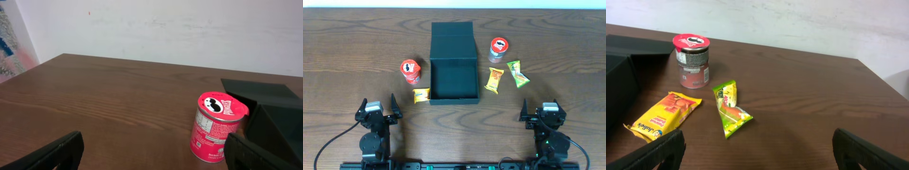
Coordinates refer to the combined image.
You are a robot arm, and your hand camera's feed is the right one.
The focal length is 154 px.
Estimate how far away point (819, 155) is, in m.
0.269
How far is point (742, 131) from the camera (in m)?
0.281
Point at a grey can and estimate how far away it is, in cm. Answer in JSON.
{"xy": [693, 60], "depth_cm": 30.3}
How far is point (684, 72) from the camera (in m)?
0.320
